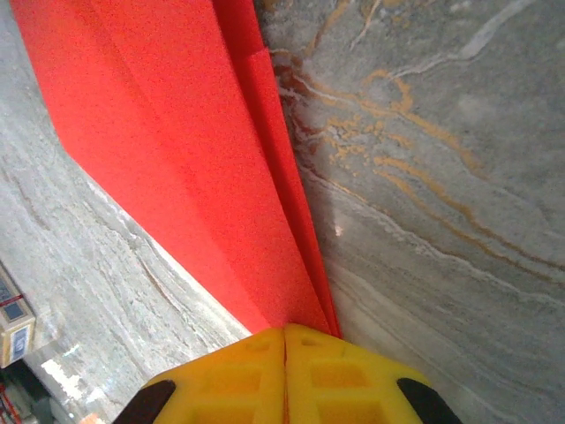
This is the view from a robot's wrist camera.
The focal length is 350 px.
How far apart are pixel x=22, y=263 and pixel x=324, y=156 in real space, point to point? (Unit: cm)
22.2

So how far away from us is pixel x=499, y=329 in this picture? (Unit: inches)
2.5

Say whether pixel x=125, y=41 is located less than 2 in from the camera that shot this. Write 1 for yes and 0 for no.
0

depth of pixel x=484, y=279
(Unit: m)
0.061

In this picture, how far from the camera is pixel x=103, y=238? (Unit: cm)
13.9

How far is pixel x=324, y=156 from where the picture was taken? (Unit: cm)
7.2

